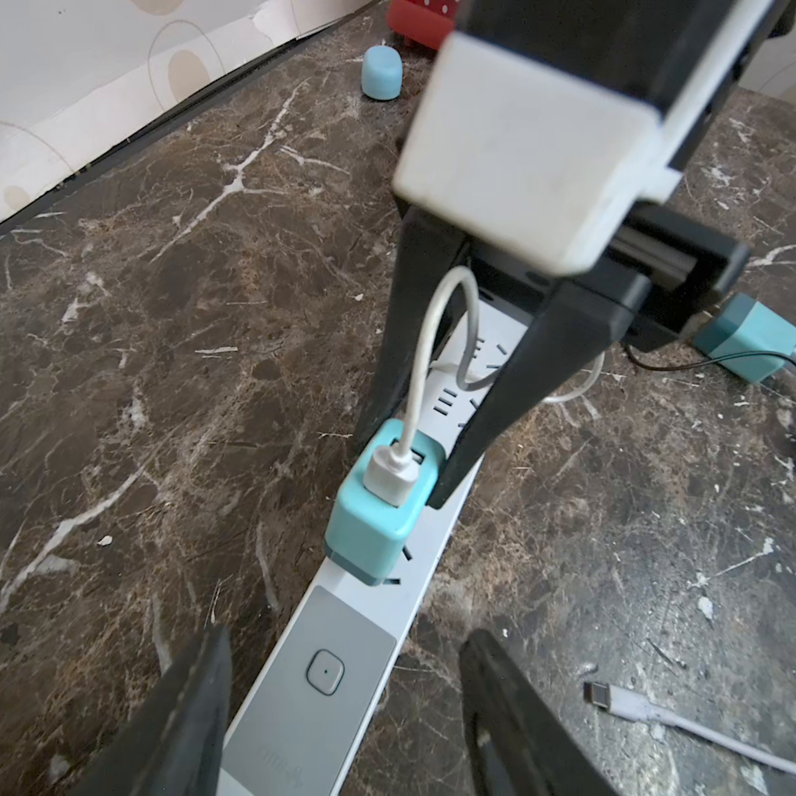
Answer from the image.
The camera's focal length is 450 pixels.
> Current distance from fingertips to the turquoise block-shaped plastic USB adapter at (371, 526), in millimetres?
45
